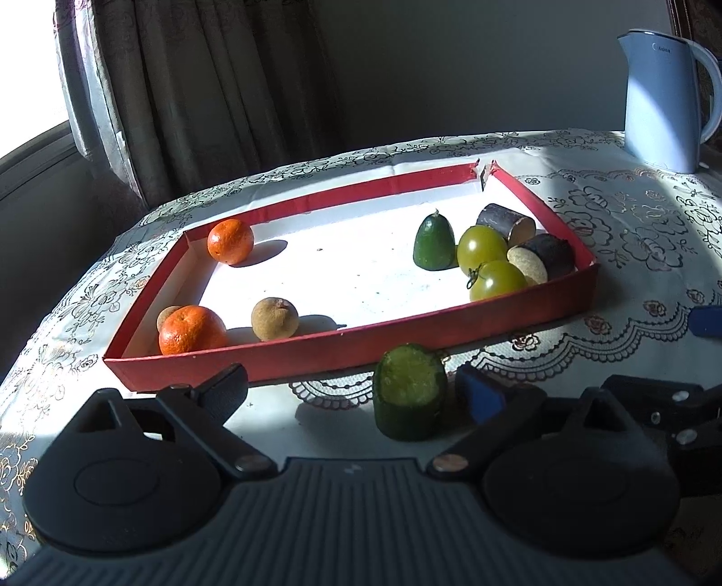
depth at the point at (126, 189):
600 mm.
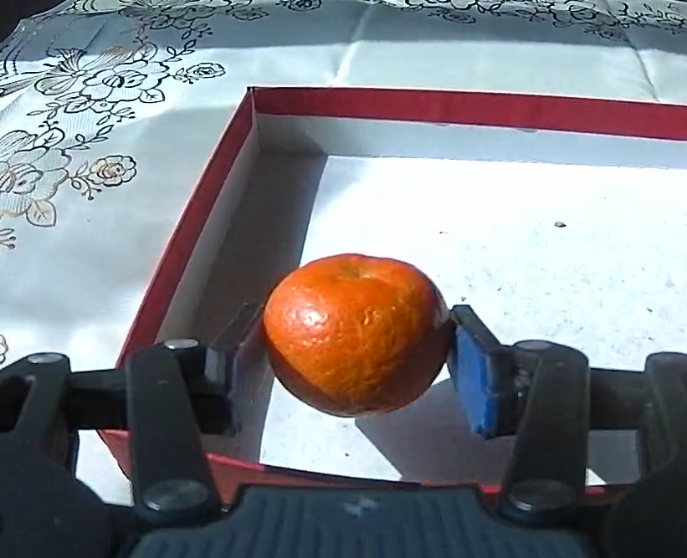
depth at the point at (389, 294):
130 mm.
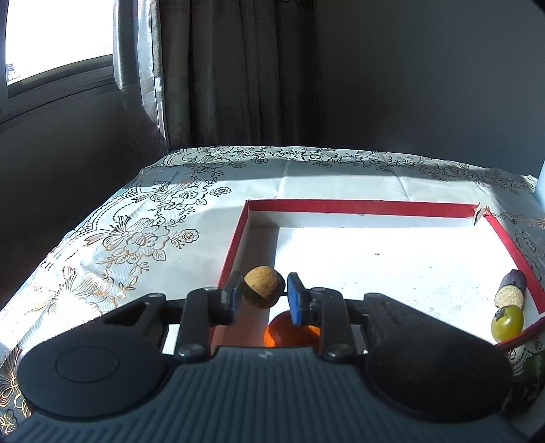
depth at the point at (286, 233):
285 mm.
